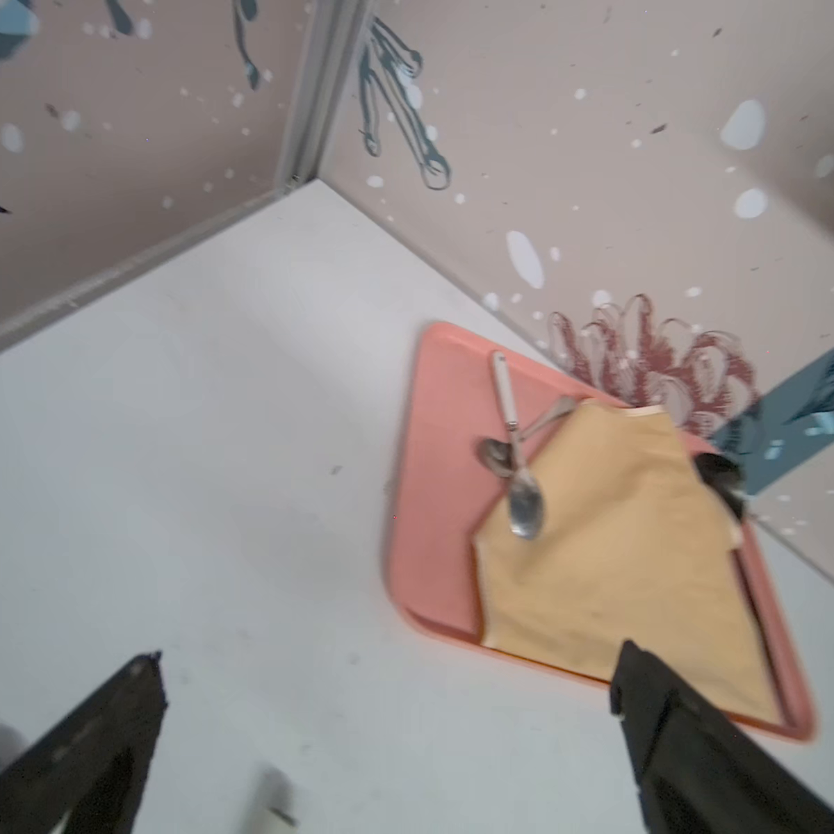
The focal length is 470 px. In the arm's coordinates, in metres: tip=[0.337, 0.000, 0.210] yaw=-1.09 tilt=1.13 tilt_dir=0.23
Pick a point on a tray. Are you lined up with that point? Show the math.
Tray: pixel (447, 432)
Where the gripper would land if it went straight down: (224, 718)
Offset right in the image ~ 0.143 m
Offset up in the image ~ 0.194 m
Image right, in the arm's axes = (cos(yaw), sin(yaw)) = (cos(-1.09), sin(-1.09)) = (0.462, -0.887)
Image up, in the arm's axes = (-sin(yaw), cos(yaw)) = (0.887, 0.462)
Move = offset right * image right + offset up * image up = 0.143 * (0.462, -0.887) + 0.194 * (0.887, 0.462) = (0.238, -0.037) m
Goal = tip + move = (0.337, 0.000) + (0.238, -0.037) = (0.575, -0.037) m
Distance to move = sqrt(0.238**2 + (-0.037)**2) = 0.241 m
Lined up (within 0.02 m)? 0.241 >= 0.02, so no
